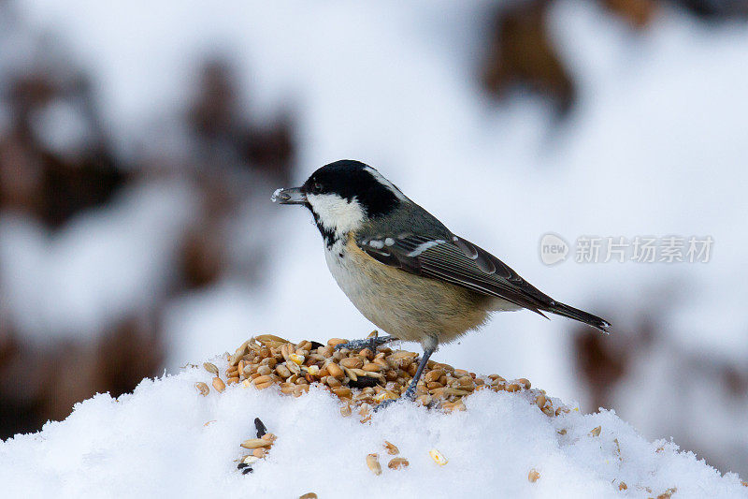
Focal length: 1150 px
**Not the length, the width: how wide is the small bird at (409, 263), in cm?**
I'd put it at 4.9 centimetres.

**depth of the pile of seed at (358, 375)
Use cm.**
Its depth is about 35.1 centimetres.

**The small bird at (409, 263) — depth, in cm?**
36.8 centimetres from the camera.

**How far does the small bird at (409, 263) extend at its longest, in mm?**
About 116 millimetres, I think.

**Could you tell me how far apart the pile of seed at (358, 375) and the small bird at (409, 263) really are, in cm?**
Best guess: 4.2 centimetres.

